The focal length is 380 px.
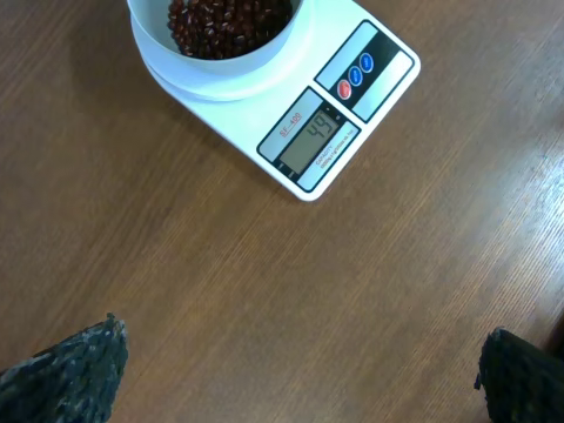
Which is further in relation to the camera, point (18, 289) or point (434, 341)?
point (18, 289)

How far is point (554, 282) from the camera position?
29.4 cm

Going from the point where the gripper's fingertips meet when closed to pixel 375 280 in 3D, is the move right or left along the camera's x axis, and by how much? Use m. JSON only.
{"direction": "right", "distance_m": 0.070}

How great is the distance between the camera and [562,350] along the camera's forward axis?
0.284 meters

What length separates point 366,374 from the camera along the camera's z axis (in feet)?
0.979

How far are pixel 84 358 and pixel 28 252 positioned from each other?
30.2 centimetres

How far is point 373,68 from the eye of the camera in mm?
306

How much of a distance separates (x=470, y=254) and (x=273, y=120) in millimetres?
193

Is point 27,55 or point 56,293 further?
point 27,55

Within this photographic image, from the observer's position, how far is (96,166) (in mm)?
334

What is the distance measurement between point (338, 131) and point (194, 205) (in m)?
0.133

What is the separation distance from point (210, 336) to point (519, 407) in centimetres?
26.2

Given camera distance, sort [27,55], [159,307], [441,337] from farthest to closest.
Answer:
[27,55], [159,307], [441,337]

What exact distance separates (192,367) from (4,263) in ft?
0.588

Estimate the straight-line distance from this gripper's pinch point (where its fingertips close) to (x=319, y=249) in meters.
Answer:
0.218

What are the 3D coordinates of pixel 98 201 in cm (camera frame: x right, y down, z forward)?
(-15.3, -0.8, 33.1)

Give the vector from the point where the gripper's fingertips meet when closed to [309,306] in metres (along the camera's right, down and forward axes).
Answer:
(0.017, 0.042, 0.213)

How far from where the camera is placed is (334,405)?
0.978 ft

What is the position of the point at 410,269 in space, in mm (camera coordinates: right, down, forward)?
(105, 47, 304)

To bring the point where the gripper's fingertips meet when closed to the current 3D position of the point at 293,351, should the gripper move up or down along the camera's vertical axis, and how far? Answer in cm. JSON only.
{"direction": "down", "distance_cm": 7.8}

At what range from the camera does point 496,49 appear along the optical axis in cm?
31.8

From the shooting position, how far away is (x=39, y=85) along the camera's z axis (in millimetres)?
346

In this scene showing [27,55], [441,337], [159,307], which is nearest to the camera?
[441,337]

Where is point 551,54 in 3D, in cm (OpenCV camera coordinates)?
(23.5, -13.7, 31.3)

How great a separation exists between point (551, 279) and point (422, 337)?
0.117 m

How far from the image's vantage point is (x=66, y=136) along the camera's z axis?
1.113 ft

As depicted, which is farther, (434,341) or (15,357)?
(15,357)
